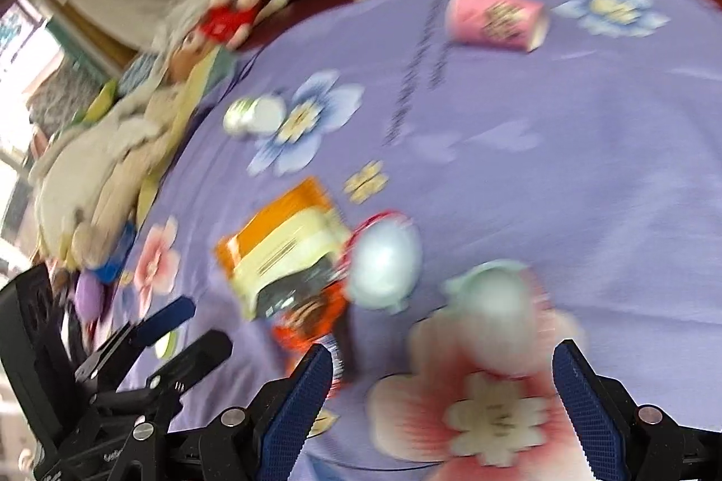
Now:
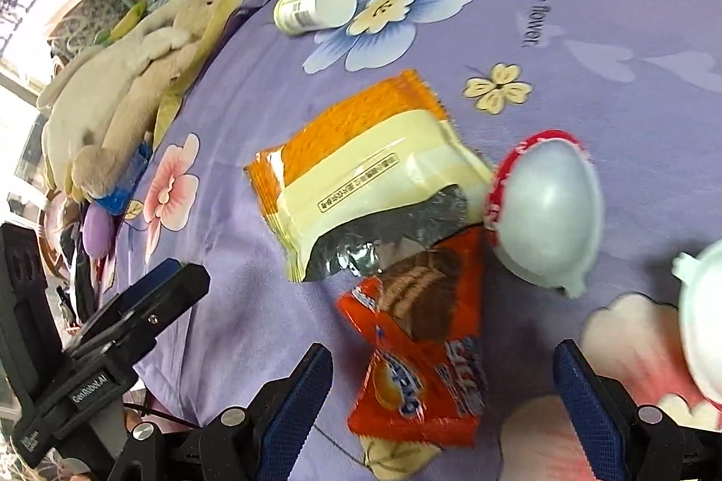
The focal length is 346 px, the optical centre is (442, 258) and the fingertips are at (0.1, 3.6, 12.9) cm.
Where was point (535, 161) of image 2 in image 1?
[367, 236]
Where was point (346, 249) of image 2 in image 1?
[279, 298]
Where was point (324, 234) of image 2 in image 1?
[261, 289]
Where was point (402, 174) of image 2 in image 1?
[301, 250]
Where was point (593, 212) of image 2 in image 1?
[406, 260]
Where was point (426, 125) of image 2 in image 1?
[314, 217]
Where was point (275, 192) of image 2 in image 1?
[233, 264]
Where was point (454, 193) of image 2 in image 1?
[327, 259]
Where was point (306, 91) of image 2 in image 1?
[252, 188]
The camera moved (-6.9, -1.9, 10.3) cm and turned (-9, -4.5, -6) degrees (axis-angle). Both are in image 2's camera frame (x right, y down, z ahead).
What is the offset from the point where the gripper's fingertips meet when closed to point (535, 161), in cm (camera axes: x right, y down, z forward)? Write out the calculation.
In image 1: (367, 236)
Lens distortion: small
With the camera's turn undone = (367, 236) rotated by (9, 4.5, 6) degrees = (399, 175)
Parallax in x = 399 - 535 = -136 px
Pixels from centre = 399 - 442 = -43 px
Depth = (focal length * move right - pixels from centre * move ahead) / parallax = (346 * (-6.9) - (-43) * 10.3) / (-136) = (-2387.4 - (-442.9)) / (-136) = -1944.5 / (-136) = 14.3 cm
Right of the camera: about 4.1 cm
Down from the camera: about -4.2 cm
From the fingertips = (right, down, depth) - fingertips = (4.1, -4.2, 14.3) - (0.1, 3.6, 12.9) = (4.0, -7.8, 1.4) cm
Between the fingers? no
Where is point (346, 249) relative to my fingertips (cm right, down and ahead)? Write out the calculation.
In image 1: (279, 298)
Lens distortion: too large to triangulate
Depth: about 16.8 cm
Right of the camera = (x - centre x) * depth / focal length = (346 - 442) * 16.8 / 346 = -4.7 cm
Down from the camera = (y - centre y) * depth / focal length = (249 - 258) * 16.8 / 346 = -0.4 cm
From the fingertips = (right, down, depth) - fingertips = (-4.7, -0.4, 16.8) - (0.1, 3.6, 12.9) = (-4.8, -4.0, 3.9) cm
Between the fingers? no
